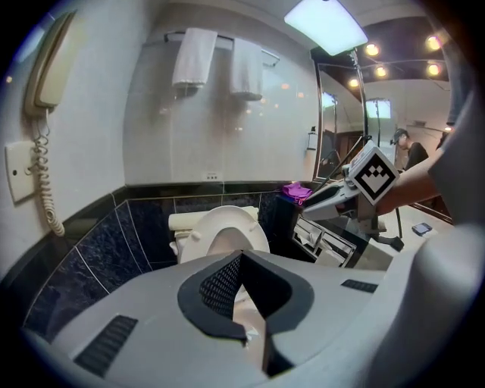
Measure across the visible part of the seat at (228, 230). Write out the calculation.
Real size ≈ 26.6 cm
Opposite edges: (188, 236), (260, 227)
Apparent size = √((260 - 188)² + (236 - 227)²) = 73 px
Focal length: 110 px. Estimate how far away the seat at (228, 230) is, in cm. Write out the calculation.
Distance = focal length · real size / apparent size = 110 · 26.6 / 73 = 40.1 cm
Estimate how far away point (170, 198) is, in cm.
48.1
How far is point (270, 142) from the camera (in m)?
0.595
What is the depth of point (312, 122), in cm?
67.0
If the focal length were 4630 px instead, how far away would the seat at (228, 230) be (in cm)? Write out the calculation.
Distance = focal length · real size / apparent size = 4630 · 26.6 / 73 = 1687.1 cm
